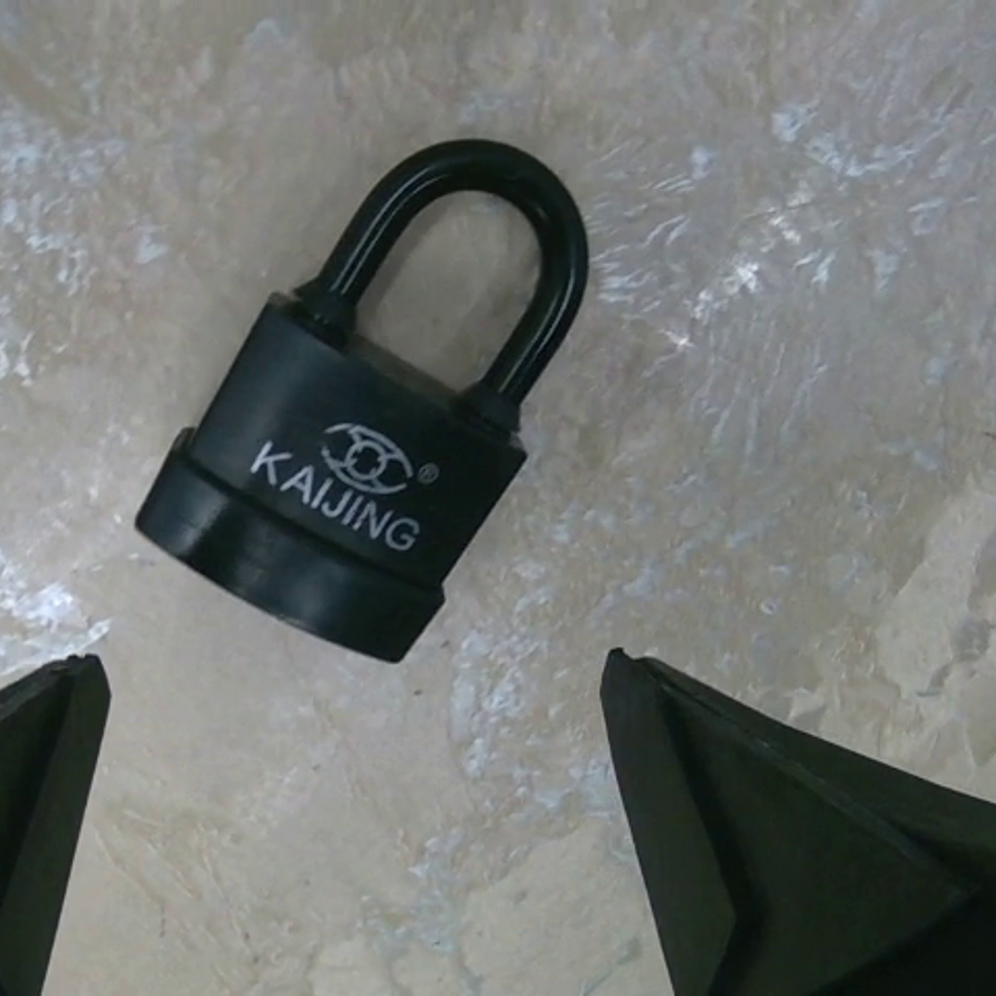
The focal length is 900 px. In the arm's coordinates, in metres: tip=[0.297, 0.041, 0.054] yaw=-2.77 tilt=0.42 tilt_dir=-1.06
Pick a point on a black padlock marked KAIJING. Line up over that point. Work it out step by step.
Black padlock marked KAIJING: at (353, 467)
Spot straight below the gripper: (361, 626)
Gap right in the picture ≈ -0.001 m
Gap up in the picture ≈ 0.030 m
Picture right, in the arm's axes = (cos(yaw), sin(yaw)) = (cos(-2.77), sin(-2.77)) = (-0.932, -0.363)
Picture up, in the arm's axes = (-sin(yaw), cos(yaw)) = (0.363, -0.932)
Move = gap right × picture right + gap up × picture up = -0.001 × (-0.932, -0.363) + 0.030 × (0.363, -0.932) = (0.012, -0.028) m
Target = tip + move = (0.297, 0.041) + (0.012, -0.028) = (0.309, 0.013) m
Distance to move = √(0.012² + (-0.028)²) = 0.030 m
Already lined up (within 0.02 m)? 0.030 ≥ 0.02, so no
